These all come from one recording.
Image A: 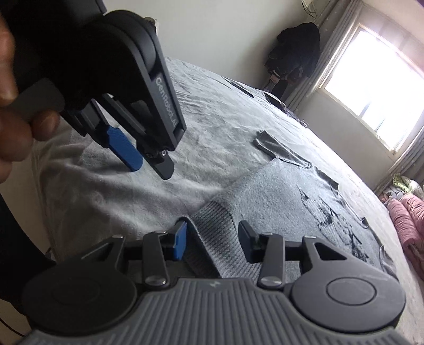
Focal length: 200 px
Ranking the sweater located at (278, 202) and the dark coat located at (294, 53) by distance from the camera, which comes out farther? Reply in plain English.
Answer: Of the sweater located at (278, 202) and the dark coat located at (294, 53), the camera is farther from the dark coat.
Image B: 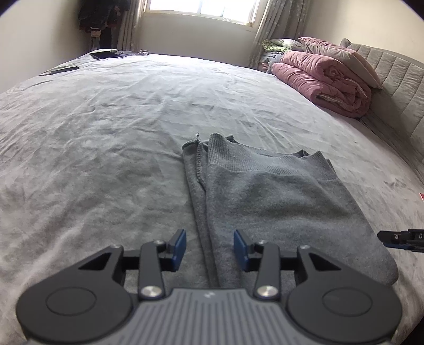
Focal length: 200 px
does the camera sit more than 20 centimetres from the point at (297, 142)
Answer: Yes.
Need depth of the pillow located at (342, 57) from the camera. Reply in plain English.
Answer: Measured from the camera, the pillow located at (342, 57) is 77.1 centimetres away.
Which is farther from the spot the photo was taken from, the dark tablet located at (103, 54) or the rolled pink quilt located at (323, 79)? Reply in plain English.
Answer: Of the two, the dark tablet located at (103, 54) and the rolled pink quilt located at (323, 79), the farther is the dark tablet.
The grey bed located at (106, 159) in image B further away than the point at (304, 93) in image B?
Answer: No.
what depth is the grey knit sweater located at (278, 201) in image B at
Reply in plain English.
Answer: The distance from the camera to the grey knit sweater located at (278, 201) in image B is 21.3 centimetres.
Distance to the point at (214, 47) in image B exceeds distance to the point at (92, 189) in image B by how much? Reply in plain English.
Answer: Behind the point at (92, 189) in image B, at a greater camera distance, sits the point at (214, 47) in image B, by 178.3 centimetres.
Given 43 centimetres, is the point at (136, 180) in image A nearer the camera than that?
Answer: Yes.
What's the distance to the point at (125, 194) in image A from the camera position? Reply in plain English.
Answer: Measured from the camera, the point at (125, 194) in image A is 16.2 centimetres away.
